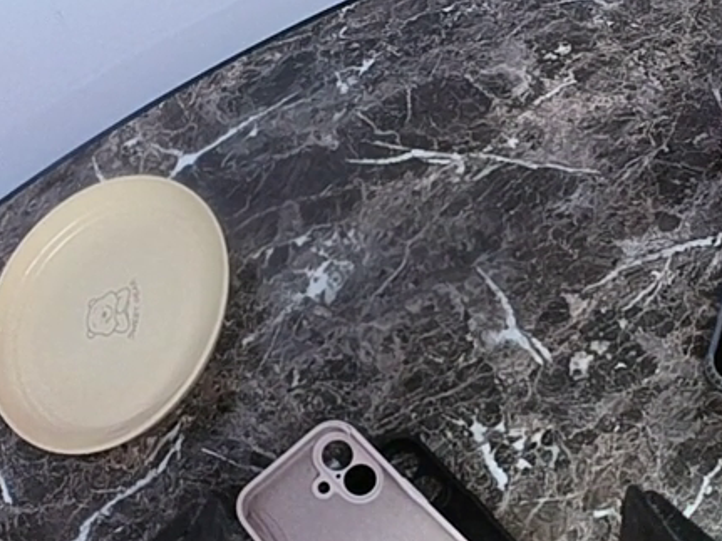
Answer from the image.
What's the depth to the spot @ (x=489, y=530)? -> The camera is separated from the spot @ (x=489, y=530) by 257 millimetres.
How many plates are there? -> There is one plate.
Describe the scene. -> A cream-coloured plate with a small bear design sits on a dark, marbled surface with white veins. Near the bottom, a pale pink phone case overlaps a black one. A plain, pale area fills the upper left corner, and dark objects are partly visible at the right edge and lower right.
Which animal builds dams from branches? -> Beavers build dams from branches.
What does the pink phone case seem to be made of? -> Silicone or soft plastic
